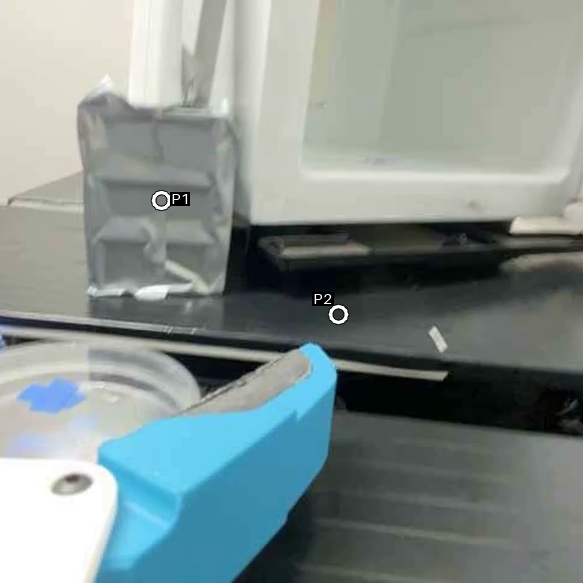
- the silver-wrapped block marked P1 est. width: 8.9 cm
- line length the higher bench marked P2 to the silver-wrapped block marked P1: 12.9 cm
